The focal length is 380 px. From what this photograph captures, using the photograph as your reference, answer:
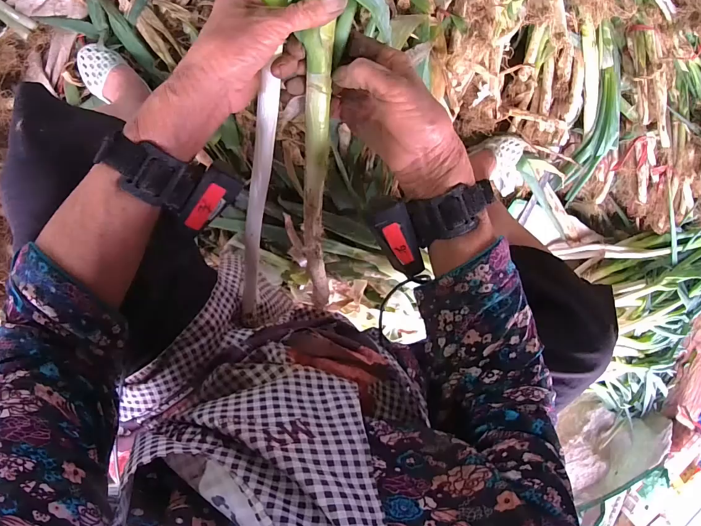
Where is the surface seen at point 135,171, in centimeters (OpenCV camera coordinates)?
(-13.2, -5.7, 20.4)

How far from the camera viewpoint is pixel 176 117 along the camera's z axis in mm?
203

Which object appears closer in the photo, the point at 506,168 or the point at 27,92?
the point at 27,92

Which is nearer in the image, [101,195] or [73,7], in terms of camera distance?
[101,195]

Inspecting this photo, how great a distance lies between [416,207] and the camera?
1.017 feet

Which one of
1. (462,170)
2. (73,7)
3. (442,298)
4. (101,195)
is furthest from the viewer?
(73,7)

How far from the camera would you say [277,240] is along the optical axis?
667 mm

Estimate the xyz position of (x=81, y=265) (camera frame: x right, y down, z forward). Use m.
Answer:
(-0.174, 0.003, 0.204)

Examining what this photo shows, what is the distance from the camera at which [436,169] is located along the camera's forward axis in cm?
28.7

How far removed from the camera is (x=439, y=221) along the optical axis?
0.300m

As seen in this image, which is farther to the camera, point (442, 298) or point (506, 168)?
point (506, 168)

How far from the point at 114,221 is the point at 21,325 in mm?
105

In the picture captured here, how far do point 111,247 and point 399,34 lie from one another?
0.510 metres

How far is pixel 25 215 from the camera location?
8.36 inches

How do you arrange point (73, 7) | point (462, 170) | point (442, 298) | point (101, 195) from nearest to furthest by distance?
point (101, 195) → point (462, 170) → point (442, 298) → point (73, 7)

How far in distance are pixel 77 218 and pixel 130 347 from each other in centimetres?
14.6

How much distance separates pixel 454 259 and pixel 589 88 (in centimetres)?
70.2

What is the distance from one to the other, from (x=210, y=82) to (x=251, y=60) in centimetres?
3.0

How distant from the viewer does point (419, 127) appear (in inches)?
10.53

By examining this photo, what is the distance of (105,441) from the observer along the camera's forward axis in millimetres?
234

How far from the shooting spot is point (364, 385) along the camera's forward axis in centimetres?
34.7

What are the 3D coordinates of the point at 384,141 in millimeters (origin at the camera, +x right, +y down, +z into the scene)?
(29, -97, 295)

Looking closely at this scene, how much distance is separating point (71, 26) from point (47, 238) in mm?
629
